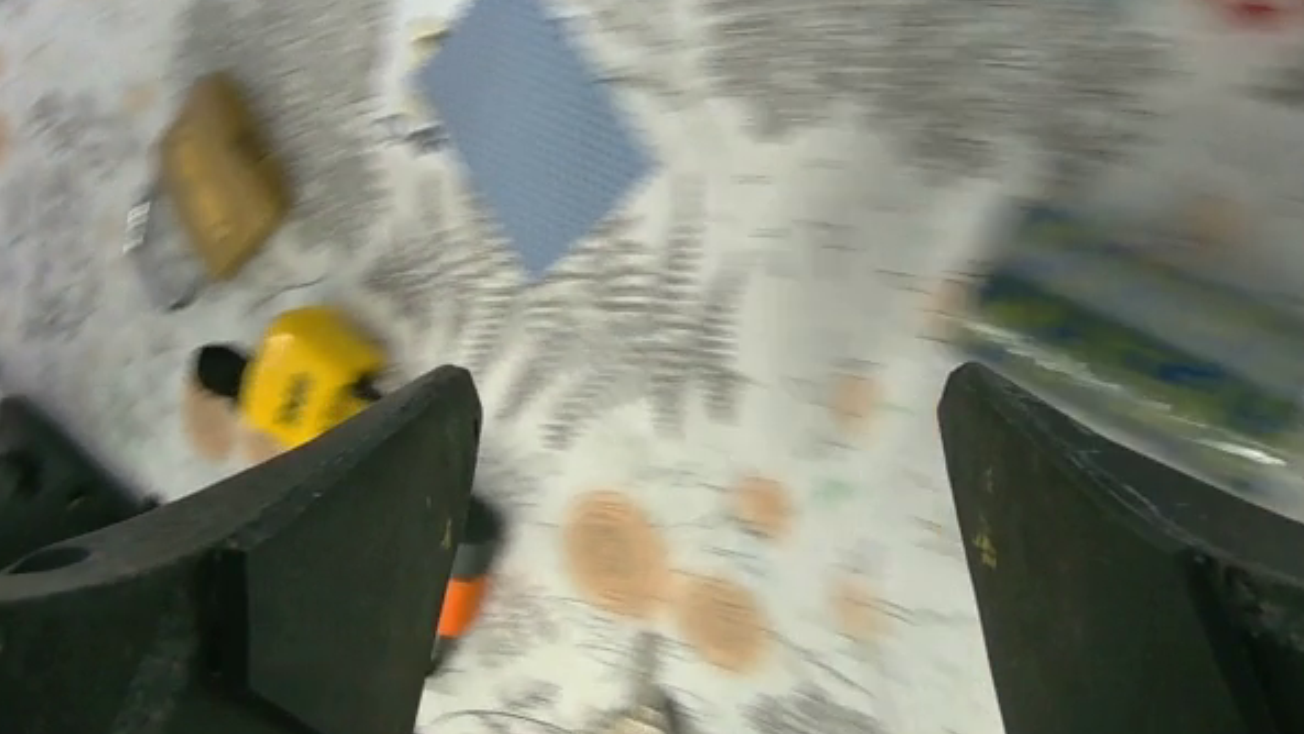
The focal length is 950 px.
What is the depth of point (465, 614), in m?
0.322
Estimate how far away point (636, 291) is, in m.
0.282
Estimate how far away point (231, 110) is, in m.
0.361
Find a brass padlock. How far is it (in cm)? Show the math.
Location: (220, 170)
Edges: (183, 105), (259, 249)
Size in the image = sqrt((259 - 183)^2 + (249 - 105)^2) = 163 px
Actual size: about 6.5 cm
Distance = focal length * actual size / size in the image = 950 * 6.5 / 163 = 37.9 cm
